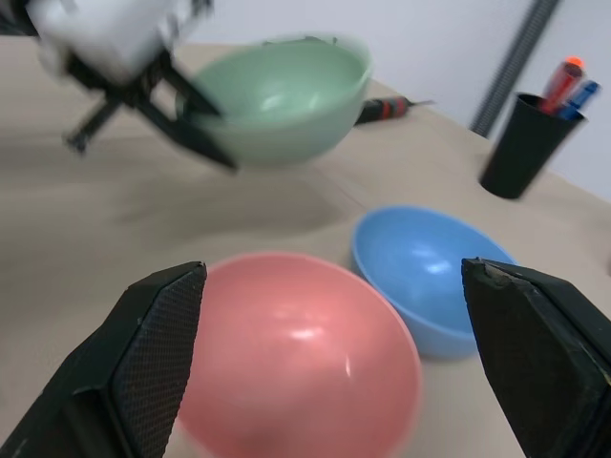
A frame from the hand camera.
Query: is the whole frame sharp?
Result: No, parts of it are blurry.
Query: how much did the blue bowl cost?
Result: Can't tell the blue bowl's price from a photo.
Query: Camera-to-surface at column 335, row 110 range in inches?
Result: About 9.6 inches.
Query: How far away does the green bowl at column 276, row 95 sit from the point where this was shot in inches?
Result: About 12.9 inches.
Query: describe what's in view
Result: A wrist camera view of a tabletop with pink and blue bowls, a green bowl held up by another gripper, and a black cup of pens behind them.
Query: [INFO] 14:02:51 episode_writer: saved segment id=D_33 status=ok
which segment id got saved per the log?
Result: D_33
